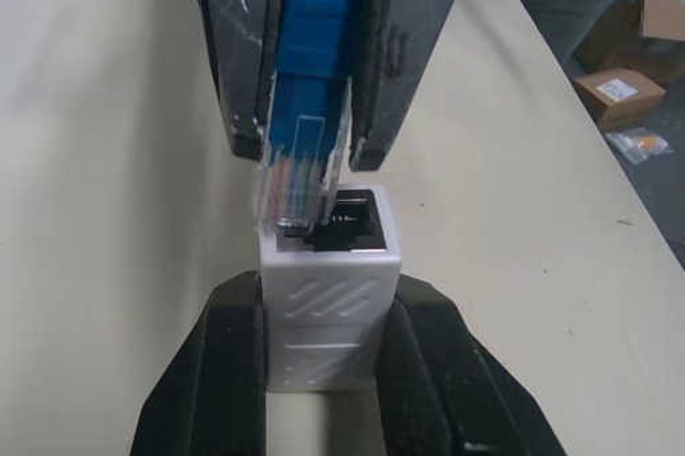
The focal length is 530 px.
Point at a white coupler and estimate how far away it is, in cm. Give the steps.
Location: (326, 305)
Opposite edges: (261, 292), (396, 283)
Apparent span = √((396 - 261)² + (292 - 283)²) = 135 px
Real span ≈ 2.0 cm
Depth = focal length · real span / apparent span = 530 · 2.0 / 135 = 7.9 cm
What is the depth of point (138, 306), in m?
0.11
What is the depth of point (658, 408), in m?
0.10
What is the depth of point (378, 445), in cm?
9.1
